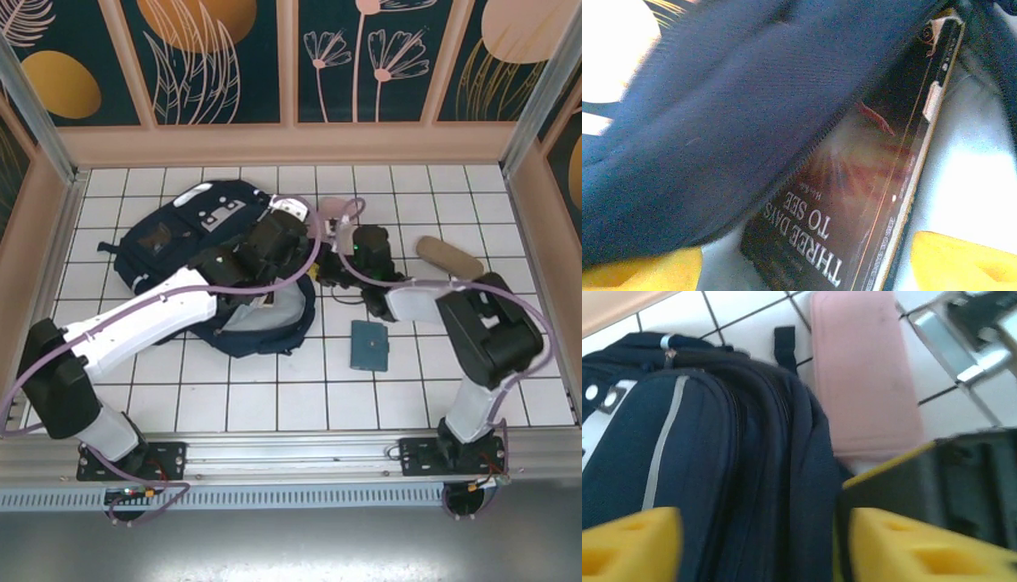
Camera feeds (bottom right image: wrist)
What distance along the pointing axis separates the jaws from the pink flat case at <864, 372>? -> Around 0.245 meters forward.
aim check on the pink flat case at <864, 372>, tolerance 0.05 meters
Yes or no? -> No
